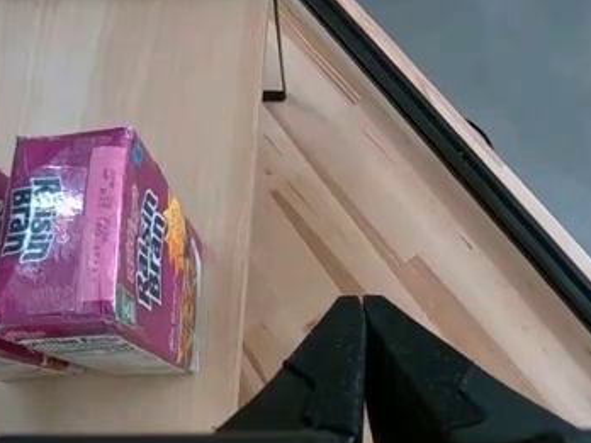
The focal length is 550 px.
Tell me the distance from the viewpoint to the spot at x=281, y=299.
44.5 cm
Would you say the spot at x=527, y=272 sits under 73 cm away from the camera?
yes
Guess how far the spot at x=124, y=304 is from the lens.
18.5 cm
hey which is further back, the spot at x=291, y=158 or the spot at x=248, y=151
the spot at x=291, y=158
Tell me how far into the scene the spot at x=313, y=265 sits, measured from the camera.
45.4 cm
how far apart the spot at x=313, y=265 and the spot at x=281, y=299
3.8 cm
